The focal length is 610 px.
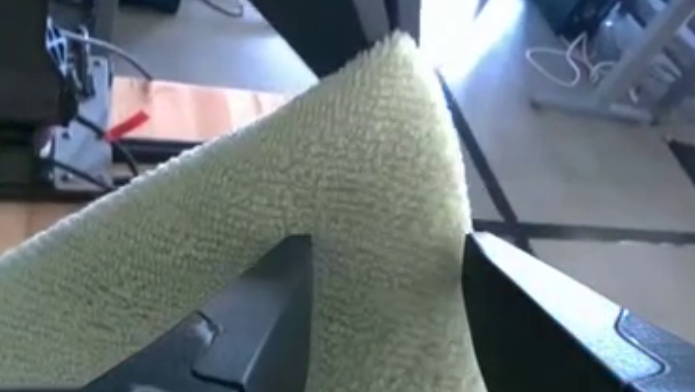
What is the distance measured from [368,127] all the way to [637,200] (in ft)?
9.153

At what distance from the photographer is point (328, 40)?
0.112 metres

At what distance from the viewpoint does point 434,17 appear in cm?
314.3

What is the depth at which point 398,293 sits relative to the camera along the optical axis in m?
0.111

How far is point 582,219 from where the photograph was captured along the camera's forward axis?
2.371 meters

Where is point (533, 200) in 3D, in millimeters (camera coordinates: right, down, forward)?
(710, 16, 2339)

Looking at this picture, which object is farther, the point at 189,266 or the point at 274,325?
the point at 189,266

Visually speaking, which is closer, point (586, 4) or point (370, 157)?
point (370, 157)

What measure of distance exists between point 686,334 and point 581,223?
1.694ft

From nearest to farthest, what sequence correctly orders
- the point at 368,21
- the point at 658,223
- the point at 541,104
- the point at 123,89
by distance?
the point at 368,21 < the point at 123,89 < the point at 658,223 < the point at 541,104

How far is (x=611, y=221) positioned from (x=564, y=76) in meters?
1.064

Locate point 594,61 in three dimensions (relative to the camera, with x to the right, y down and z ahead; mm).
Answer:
(1410, -771, 3458)

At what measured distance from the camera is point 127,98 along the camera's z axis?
2.262ft

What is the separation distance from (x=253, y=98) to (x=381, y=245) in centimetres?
69.2

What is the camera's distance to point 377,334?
112 mm

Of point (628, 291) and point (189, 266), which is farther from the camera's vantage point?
point (628, 291)

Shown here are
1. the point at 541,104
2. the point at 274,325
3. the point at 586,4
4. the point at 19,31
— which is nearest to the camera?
the point at 274,325

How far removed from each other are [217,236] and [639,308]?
230.2cm

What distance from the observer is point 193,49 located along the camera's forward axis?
2.196 metres

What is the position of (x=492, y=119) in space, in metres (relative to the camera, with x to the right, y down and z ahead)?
(0.626, -0.331, 2.637)

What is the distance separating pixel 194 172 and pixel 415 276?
0.144 ft

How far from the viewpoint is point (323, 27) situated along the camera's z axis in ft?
0.365

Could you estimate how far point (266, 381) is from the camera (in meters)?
0.067
